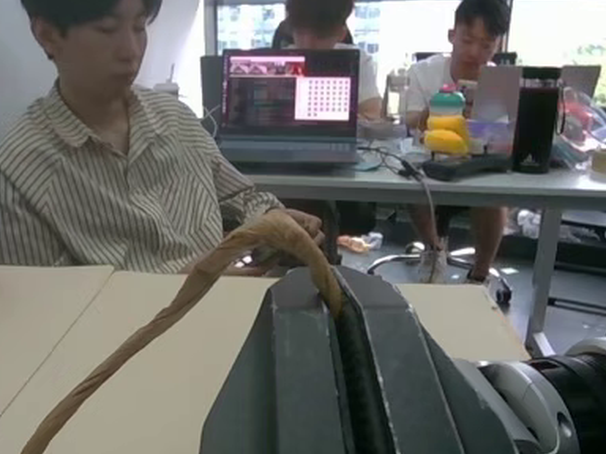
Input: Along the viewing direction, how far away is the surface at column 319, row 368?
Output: 2.7 inches or so.
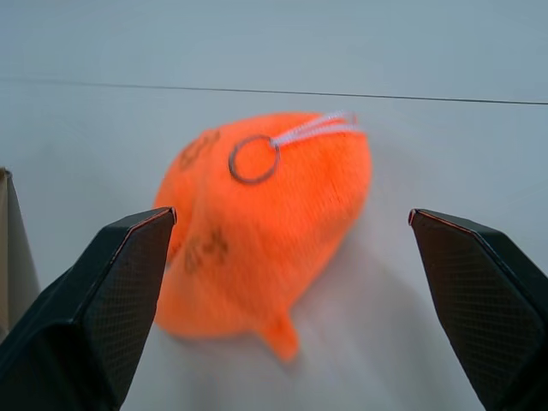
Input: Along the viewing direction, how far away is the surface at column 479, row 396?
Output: 2.7 inches or so.
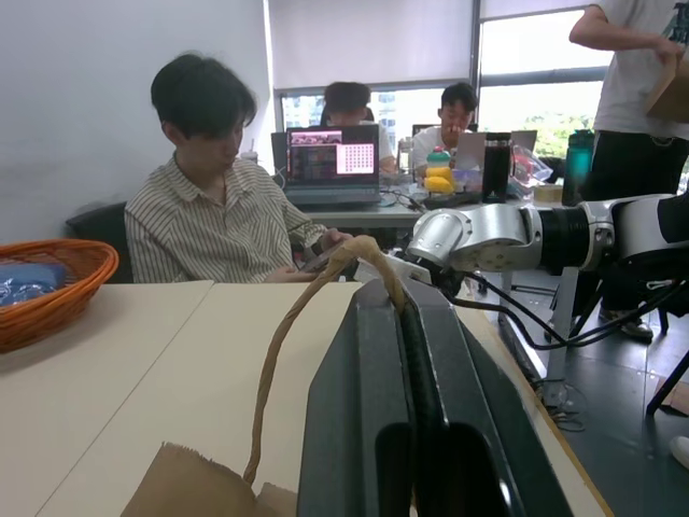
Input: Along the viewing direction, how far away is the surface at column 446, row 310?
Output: 3.0 inches or so.
